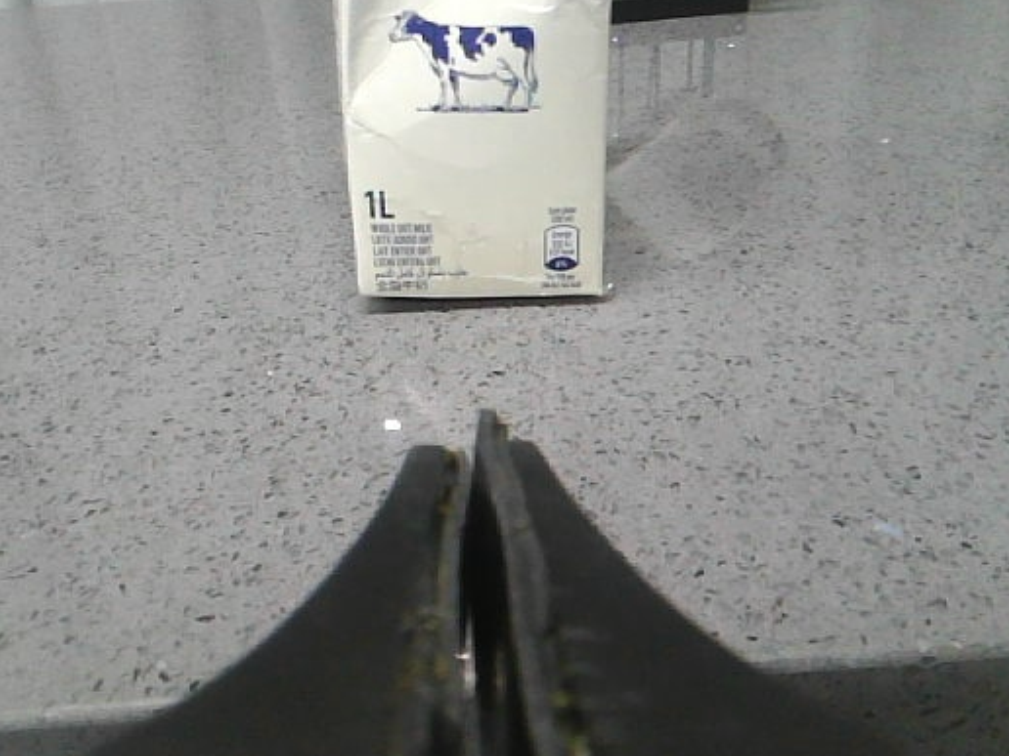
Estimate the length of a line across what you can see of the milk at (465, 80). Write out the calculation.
True size ≈ 7.1 cm
Edge pixels: (341, 80), (605, 80)
Size in pixels = 605 - 341 = 264 px
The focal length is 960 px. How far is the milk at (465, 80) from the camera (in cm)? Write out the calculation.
Depth = focal length · true size / size in pixels = 960 · 7.1 / 264 = 25.8 cm
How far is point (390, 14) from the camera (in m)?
0.252
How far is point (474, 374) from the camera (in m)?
0.261
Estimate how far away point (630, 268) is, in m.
0.309
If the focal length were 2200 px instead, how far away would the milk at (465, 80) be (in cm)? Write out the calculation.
Depth = focal length · true size / size in pixels = 2200 · 7.1 / 264 = 59.2 cm
